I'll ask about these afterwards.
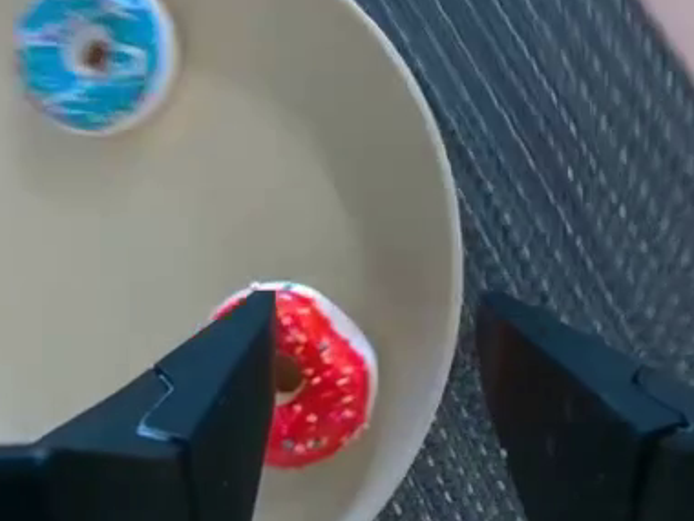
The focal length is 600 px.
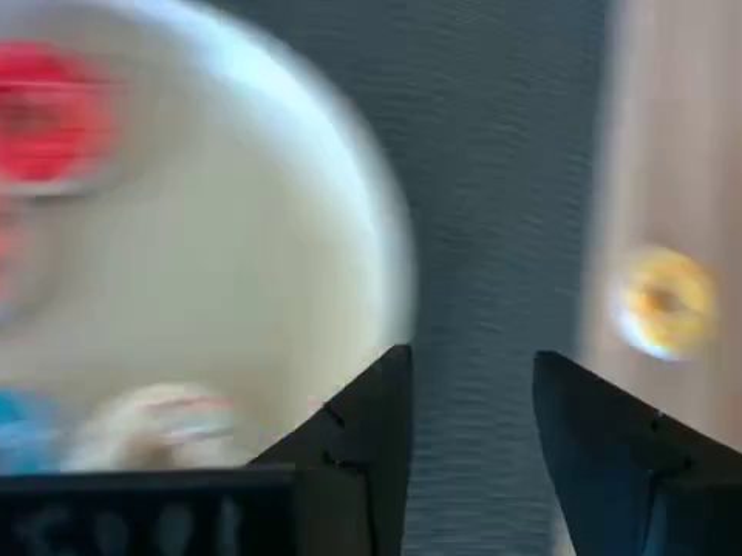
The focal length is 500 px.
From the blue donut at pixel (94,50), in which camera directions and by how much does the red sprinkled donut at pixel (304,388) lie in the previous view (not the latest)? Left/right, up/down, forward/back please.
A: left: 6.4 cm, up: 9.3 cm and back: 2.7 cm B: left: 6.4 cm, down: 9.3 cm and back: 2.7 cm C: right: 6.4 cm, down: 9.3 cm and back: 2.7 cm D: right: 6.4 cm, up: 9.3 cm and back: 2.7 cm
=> C
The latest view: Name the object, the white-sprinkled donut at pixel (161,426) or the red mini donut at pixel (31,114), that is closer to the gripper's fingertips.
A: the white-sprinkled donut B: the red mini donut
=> A
